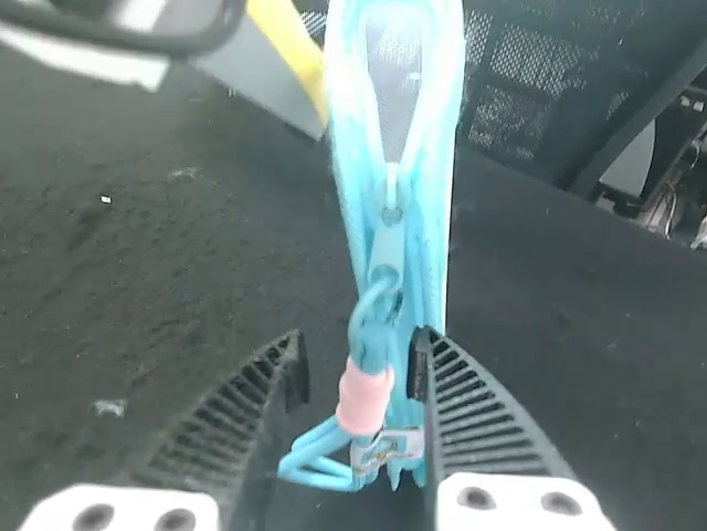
Tell which is farther away: the point at (x=284, y=181) or the zip slider at (x=390, y=211).
=> the point at (x=284, y=181)
Distance of the point at (x=44, y=389) from the lens in millimetres? Roughly is fine.
=> about 268 mm
i need the depth for the point at (x=570, y=210)
[millimetres] Roughly is fine.
=> about 374 mm
Could you tell me how far apart the point at (x=44, y=389) and the zip slider at (x=390, y=211) really are in millimetres? Roughly is fine.
=> about 235 mm
Which is closest to the camera between the point at (x=262, y=233) and the point at (x=29, y=461)?
=> the point at (x=29, y=461)
Depth of the point at (x=562, y=240) from the viewer in millimetres? Roughly is fine.
=> about 355 mm
Find the distance between the point at (x=537, y=19) and the camera. [millimetres] Roughly is fine.
=> about 421 mm
Estimate, in the real 3D scene, the distance from the point at (x=284, y=181) to the point at (x=29, y=461). [millimetres] Roughly is fine.
=> about 235 mm
